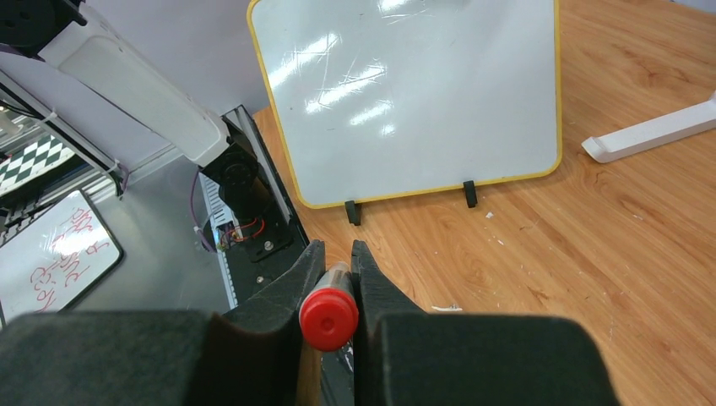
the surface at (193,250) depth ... 59 centimetres
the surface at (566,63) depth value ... 58 centimetres
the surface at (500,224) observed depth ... 45 centimetres
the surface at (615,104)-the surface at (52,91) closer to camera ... the surface at (615,104)
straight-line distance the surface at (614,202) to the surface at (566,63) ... 27 centimetres
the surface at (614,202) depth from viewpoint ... 43 centimetres
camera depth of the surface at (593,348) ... 3 centimetres
